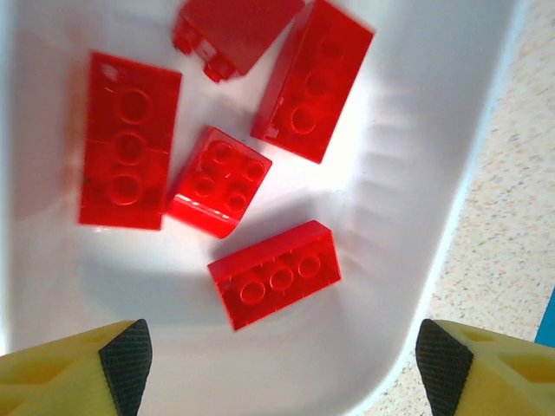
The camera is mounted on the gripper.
Estimate the camera's range to point (x=257, y=149). Answer: 6.7 in
Is the distance from the camera to point (x=203, y=388) smaller than the distance from the camera to point (x=364, y=167)? (yes/no) Answer: yes
Depth of the white bin at (x=416, y=173) from the viewer? Answer: 6.8 in
Which is the more faraway one, point (x=154, y=81) or point (x=491, y=384)? Answer: point (x=154, y=81)
Which is at a greater distance from the camera, point (x=213, y=217) or point (x=494, y=193)? Answer: point (x=494, y=193)
Judging from the image, how far is the white bin at (x=416, y=173) from point (x=494, y=193)? Answer: 4.7 in
